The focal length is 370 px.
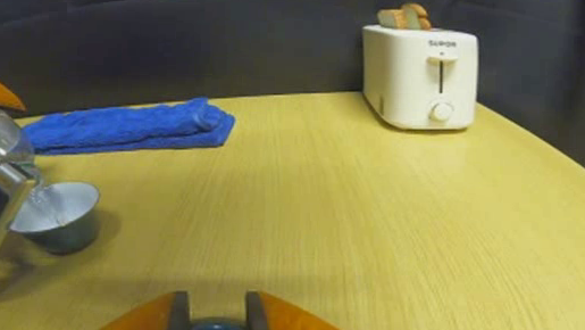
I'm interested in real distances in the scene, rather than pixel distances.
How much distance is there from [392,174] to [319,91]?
33.4 centimetres

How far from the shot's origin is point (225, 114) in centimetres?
55.5

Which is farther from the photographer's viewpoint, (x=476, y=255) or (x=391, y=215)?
(x=391, y=215)

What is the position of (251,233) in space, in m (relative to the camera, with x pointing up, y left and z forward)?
(-0.066, 0.033, 0.301)

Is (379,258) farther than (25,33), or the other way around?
(25,33)

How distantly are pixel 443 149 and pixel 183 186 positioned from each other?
1.077 feet

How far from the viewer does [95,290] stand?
222mm

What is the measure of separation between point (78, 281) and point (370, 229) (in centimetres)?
24.2

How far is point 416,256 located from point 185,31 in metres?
0.522

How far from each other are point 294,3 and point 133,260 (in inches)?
20.04

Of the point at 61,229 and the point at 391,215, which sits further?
the point at 391,215

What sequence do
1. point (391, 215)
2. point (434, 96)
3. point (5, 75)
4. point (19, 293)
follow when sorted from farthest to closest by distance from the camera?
1. point (5, 75)
2. point (434, 96)
3. point (391, 215)
4. point (19, 293)

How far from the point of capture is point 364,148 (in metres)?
0.459

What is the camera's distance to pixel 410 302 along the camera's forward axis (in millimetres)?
219

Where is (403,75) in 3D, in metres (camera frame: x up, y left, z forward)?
(0.131, -0.151, 0.454)

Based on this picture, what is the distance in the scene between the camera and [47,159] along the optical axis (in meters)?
0.447

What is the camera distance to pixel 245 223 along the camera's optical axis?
0.315 m

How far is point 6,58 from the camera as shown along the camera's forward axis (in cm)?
49.8

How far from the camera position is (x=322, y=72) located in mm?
650

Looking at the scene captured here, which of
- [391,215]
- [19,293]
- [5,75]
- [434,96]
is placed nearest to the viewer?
[19,293]

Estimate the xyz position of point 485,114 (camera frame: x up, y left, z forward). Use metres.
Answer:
(0.097, -0.342, 0.567)

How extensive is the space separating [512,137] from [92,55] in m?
0.708

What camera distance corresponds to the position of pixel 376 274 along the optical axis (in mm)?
247
